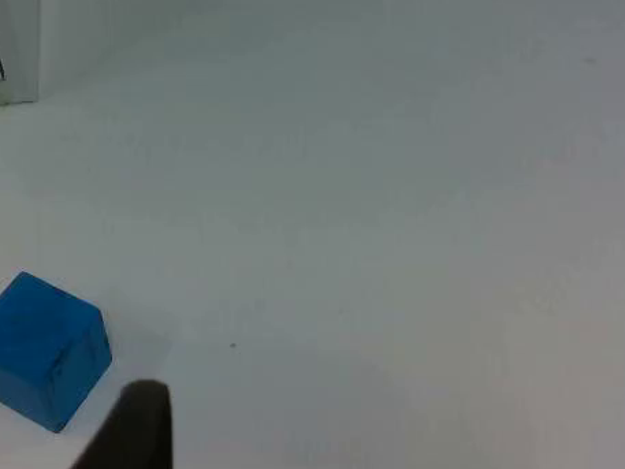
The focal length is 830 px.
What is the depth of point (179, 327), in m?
0.457
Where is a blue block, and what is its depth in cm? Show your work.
Pixel: (38, 350)
Endpoints: (0, 401), (75, 298)
Apparent size = √((75 - 0)² + (401 - 298)²) = 127 px
Physical size ≈ 6.4 cm
Depth = focal length · physical size / apparent size = 830 · 6.4 / 127 = 41.8 cm
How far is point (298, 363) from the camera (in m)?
0.441
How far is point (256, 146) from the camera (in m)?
0.546
